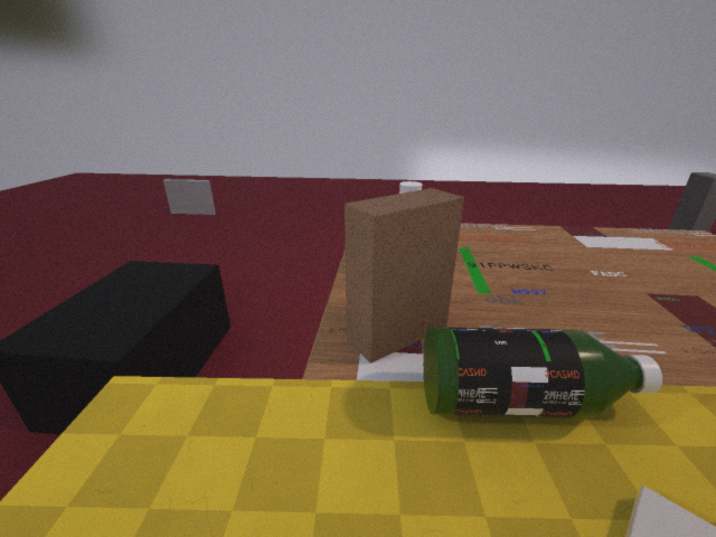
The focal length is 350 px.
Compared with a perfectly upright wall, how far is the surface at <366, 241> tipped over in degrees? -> 0°
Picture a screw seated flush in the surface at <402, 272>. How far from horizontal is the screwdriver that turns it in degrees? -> 0°
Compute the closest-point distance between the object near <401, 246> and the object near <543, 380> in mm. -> 36 millimeters
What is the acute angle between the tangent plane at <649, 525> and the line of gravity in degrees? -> 90°
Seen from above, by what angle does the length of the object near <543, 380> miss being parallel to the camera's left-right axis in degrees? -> 2°
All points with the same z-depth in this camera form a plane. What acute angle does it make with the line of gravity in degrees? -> 26°
